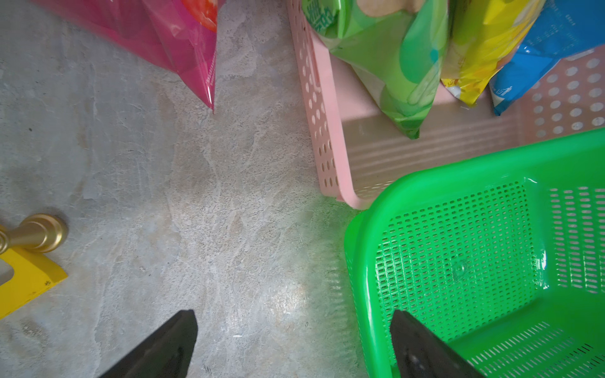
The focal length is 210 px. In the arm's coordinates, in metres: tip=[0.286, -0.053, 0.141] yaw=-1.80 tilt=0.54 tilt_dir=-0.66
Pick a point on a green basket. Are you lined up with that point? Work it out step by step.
Green basket: at (475, 247)
Spot straight below the gripper: (266, 249)
Error right in the image ≈ 0.270 m
Error up in the image ≈ -0.011 m
Image right, in the arm's axes = (cos(yaw), sin(yaw)) = (cos(-1.80), sin(-1.80)) = (-0.227, -0.974)
Image up, in the arm's axes = (-sin(yaw), cos(yaw)) = (0.974, -0.227)
Move = error right × image right + error up × image up = 0.270 × (-0.227, -0.974) + (-0.011) × (0.974, -0.227) = (-0.072, -0.260) m
New position = tip + move = (0.286, -0.053) + (-0.072, -0.260) = (0.214, -0.313) m
Distance to move = √((-0.072)² + (-0.260)²) = 0.270 m
Lined up (within 0.02 m)? 0.270 ≥ 0.02, so no
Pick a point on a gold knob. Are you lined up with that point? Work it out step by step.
Gold knob: at (47, 229)
Spot straight below the gripper: (266, 249)
Error right in the image ≈ -0.174 m
Error up in the image ≈ 0.028 m
Image right, in the arm's axes = (cos(yaw), sin(yaw)) = (cos(-1.80), sin(-1.80)) = (-0.227, -0.974)
Image up, in the arm's axes = (-sin(yaw), cos(yaw)) = (0.974, -0.227)
Move = error right × image right + error up × image up = -0.174 × (-0.227, -0.974) + 0.028 × (0.974, -0.227) = (0.067, 0.163) m
New position = tip + move = (0.286, -0.053) + (0.067, 0.163) = (0.353, 0.110) m
Distance to move = √(0.067² + 0.163²) = 0.176 m
Lined up (within 0.02 m)? 0.176 ≥ 0.02, so no
